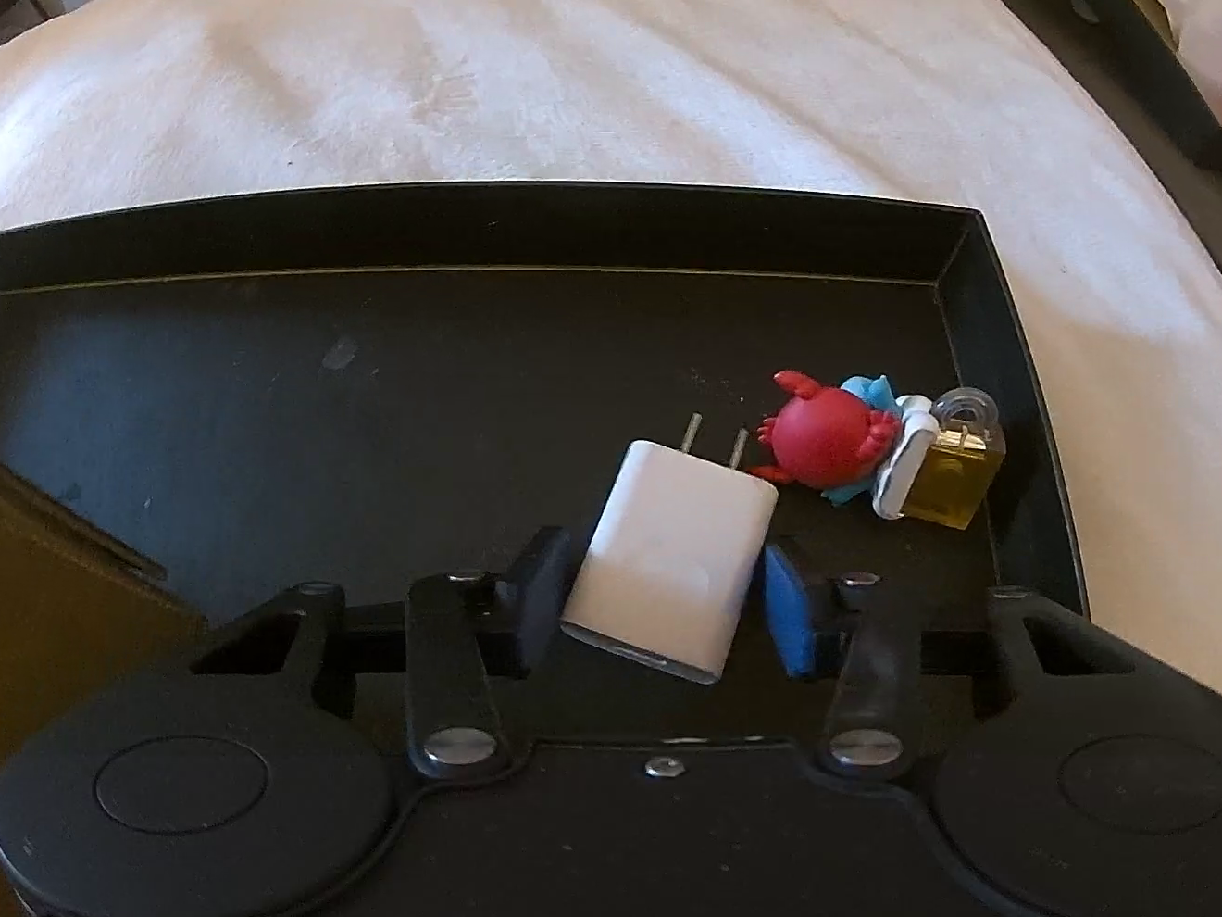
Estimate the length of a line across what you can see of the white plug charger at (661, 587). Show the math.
Real size ≈ 3.9 cm
Edges: (635, 660), (708, 460)
Size in pixels = √((708 - 635)² + (660 - 460)²) = 213 px
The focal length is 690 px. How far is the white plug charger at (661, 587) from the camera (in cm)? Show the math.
Depth = focal length · real size / size in pixels = 690 · 3.9 / 213 = 12.6 cm
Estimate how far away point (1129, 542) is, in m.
0.16
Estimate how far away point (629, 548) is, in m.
0.12
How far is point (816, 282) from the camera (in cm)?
20.5
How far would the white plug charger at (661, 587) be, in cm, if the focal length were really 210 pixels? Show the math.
Depth = focal length · real size / size in pixels = 210 · 3.9 / 213 = 3.8 cm
